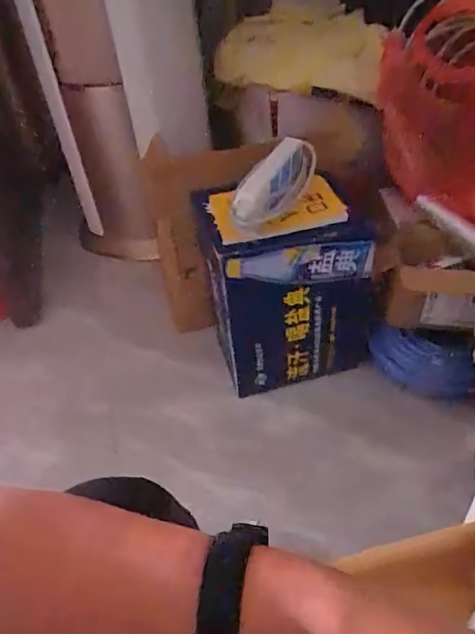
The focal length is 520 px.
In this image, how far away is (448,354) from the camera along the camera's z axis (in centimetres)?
86.8

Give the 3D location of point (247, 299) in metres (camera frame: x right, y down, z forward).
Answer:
(0.016, -0.027, 0.826)

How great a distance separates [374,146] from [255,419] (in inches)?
26.31

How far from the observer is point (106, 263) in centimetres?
127.8

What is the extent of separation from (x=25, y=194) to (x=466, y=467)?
3.876 feet

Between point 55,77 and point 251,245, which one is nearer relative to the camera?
point 251,245

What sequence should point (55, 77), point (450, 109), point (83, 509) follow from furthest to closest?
point (55, 77) > point (450, 109) > point (83, 509)

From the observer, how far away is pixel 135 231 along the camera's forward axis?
1291 mm

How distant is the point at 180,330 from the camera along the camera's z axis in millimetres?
1158

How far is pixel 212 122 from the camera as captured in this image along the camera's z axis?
1.16m

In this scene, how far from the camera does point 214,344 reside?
42.42 inches

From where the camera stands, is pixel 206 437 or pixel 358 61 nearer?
pixel 206 437

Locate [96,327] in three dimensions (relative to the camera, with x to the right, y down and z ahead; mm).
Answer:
(-325, 24, 1198)

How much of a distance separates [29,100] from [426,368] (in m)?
1.06

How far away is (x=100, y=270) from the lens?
1271 mm

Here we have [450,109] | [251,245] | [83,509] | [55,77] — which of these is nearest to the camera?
[83,509]

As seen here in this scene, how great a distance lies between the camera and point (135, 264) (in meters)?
1.28

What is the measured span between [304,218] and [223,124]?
1.538 ft

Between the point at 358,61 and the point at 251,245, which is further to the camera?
the point at 358,61

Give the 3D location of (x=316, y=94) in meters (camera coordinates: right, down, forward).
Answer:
(0.168, -0.477, 1.115)

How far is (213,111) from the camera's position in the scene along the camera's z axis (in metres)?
1.13

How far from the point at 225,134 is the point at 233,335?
526 mm

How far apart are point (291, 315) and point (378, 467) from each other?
0.29m
